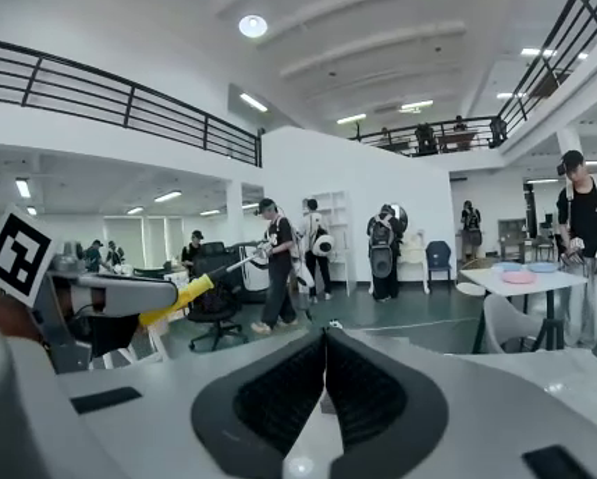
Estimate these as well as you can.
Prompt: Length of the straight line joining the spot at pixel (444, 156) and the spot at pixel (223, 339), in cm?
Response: 593.0 centimetres

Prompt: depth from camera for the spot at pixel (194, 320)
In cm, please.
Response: 203.1 centimetres

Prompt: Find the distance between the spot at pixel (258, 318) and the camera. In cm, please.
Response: 306.2 centimetres

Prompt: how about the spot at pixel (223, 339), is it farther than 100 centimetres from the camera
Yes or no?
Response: Yes

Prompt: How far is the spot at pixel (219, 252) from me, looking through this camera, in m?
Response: 2.571 metres

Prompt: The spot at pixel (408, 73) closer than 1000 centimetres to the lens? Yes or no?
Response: Yes

